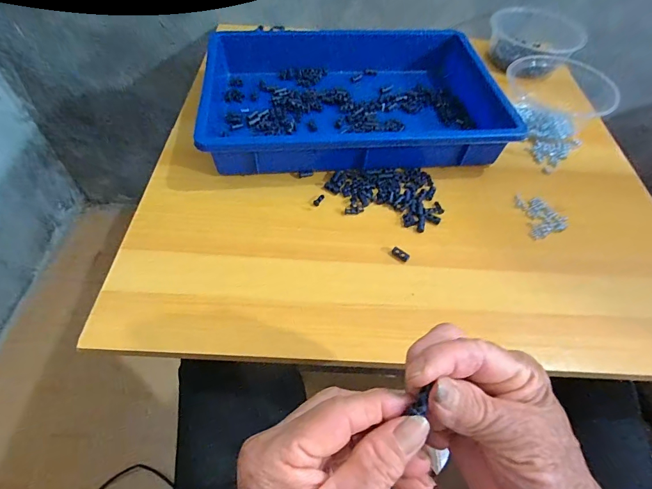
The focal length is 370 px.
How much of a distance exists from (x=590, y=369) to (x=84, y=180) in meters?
1.127

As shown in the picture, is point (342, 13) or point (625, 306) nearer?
point (625, 306)

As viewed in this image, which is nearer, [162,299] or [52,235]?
[162,299]

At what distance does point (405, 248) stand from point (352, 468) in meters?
0.250

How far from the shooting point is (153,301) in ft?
1.081

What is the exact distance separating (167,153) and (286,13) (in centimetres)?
36.3

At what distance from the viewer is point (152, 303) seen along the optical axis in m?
0.328

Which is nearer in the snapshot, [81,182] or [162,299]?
[162,299]

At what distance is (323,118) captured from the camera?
1.623 feet

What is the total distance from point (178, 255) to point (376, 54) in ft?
1.387

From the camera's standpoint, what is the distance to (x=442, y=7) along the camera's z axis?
2.087 feet

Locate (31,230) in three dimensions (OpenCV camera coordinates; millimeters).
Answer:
(-678, -33, 851)

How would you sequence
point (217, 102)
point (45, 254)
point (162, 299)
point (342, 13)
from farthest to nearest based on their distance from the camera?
point (45, 254) → point (342, 13) → point (217, 102) → point (162, 299)

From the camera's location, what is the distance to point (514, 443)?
0.584 ft

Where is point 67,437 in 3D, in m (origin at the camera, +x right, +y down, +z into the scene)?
(-0.485, 0.361, 0.694)

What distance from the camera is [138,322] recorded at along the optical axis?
31.5 cm

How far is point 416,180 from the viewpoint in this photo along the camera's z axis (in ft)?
1.453

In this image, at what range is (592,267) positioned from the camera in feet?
1.239

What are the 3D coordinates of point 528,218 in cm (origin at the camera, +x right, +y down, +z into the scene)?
(23.0, -3.0, 42.2)

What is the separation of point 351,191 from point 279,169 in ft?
0.298

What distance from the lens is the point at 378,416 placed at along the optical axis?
0.182 meters

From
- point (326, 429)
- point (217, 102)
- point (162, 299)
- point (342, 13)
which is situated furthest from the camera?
point (342, 13)

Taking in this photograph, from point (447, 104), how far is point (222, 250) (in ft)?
1.256
